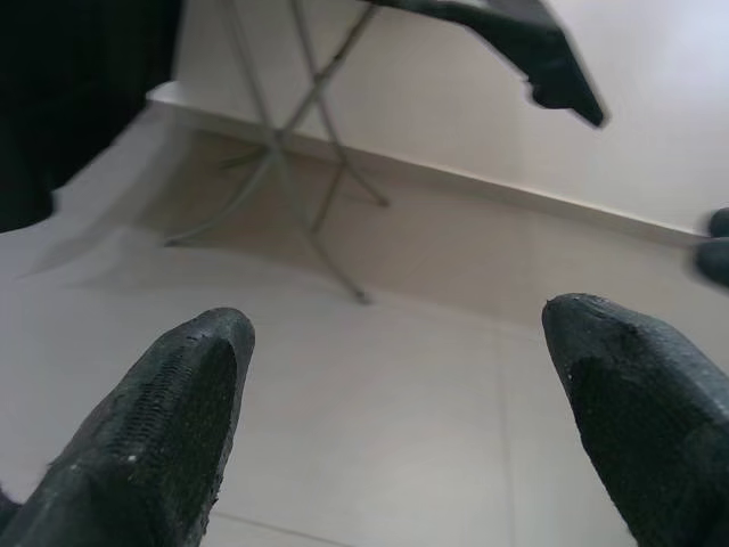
Need depth of the spot at (597, 425) from the camera. Reply in plain English. Looks like 79 millimeters.
Is the spot at (322, 75) less than 600 millimeters away from where the picture was taken? (yes/no) no
Check which of the spot at (166, 409) and the spot at (554, 51) is farther from the camera. Reply in plain English. I'd go with the spot at (554, 51).
What is the Euclidean distance between the spot at (556, 21) and the spot at (166, 409)? Reply in plain English. My estimate is 649 millimeters.
Which of the two, the spot at (556, 21) or the spot at (418, 421), is further from the camera? Reply in plain English. Looks like the spot at (418, 421).
Checking: how far is the spot at (269, 157) from my camera right now? Reply in plain English. The spot at (269, 157) sits about 947 millimeters away.
